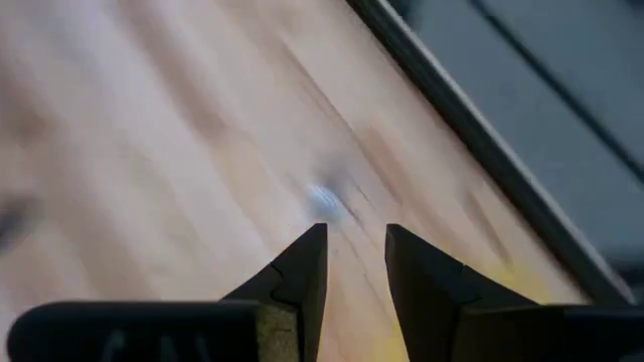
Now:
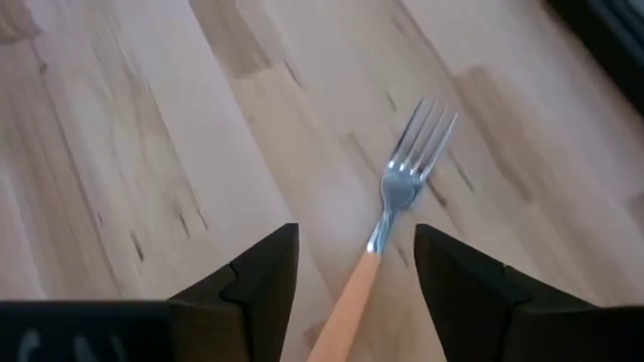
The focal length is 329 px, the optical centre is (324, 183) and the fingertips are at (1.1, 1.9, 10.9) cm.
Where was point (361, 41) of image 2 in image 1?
[284, 103]
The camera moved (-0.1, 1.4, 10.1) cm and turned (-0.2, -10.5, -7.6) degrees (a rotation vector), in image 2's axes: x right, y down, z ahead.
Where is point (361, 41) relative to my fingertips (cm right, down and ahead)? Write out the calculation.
Match in image 1: (284, 103)
Lens distortion: small
Corrected for the turn = (284, 103) rotated by (0.2, 10.5, 7.6) degrees = (355, 101)
Shift in y = 101 - 41 = 60 px
Pixels from centre = 101 - 183 = -82 px
Depth = (focal length * move down - pixels from centre * move ahead) / shift = (329 * 1.4 - (-82) * 10.1) / 60 = (460.6 - (-828.2)) / 60 = 1288.8 / 60 = 21.5 cm
Right of the camera = (x - centre x) * depth / focal length = (361 - 324) * 21.5 / 329 = 2.4 cm
Down from the camera = (y - centre y) * depth / focal length = (41 - 183) * 21.5 / 329 = -9.3 cm
Offset = (right, down, depth) - fingertips = (2.4, -9.3, 21.5) - (1.1, 1.9, 10.9) = (1.3, -11.2, 10.6) cm
Between the fingers? no
